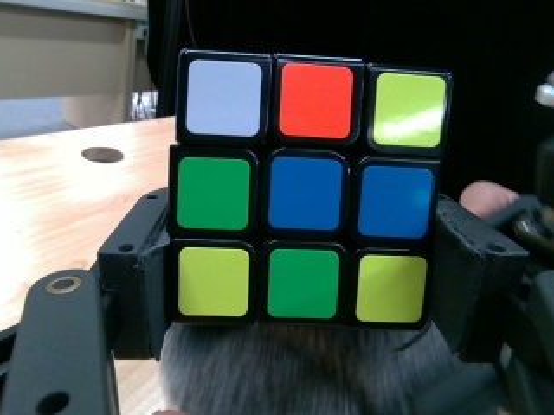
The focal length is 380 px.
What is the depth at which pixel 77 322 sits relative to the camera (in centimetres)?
5.8

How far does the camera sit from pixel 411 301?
90 mm

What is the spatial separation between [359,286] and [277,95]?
47mm

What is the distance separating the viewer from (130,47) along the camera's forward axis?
1685mm

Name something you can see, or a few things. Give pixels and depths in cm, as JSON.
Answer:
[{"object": "scrambled cube", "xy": [307, 191], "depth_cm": 8.5}]

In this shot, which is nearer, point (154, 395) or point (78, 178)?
point (154, 395)

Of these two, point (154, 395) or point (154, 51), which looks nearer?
point (154, 395)

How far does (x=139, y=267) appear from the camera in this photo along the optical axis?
71 millimetres

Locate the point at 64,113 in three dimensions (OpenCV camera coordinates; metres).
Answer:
(-1.102, -0.491, 1.876)

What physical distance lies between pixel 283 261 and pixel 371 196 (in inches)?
0.99

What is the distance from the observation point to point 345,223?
0.287 feet

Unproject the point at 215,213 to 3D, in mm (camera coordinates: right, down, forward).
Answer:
(-14, 1, 85)

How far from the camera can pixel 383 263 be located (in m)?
0.088

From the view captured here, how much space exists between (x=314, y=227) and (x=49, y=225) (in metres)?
0.302

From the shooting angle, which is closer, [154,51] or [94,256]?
[94,256]

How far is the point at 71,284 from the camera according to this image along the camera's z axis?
69 mm

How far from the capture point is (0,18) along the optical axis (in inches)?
49.59
